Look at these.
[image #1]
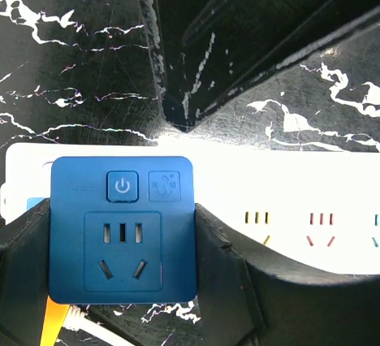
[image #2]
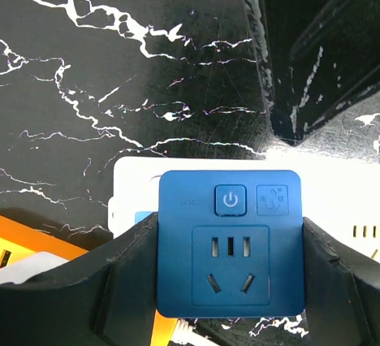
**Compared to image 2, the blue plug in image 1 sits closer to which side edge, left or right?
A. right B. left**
B. left

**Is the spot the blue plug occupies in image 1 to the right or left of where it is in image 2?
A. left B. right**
A. left

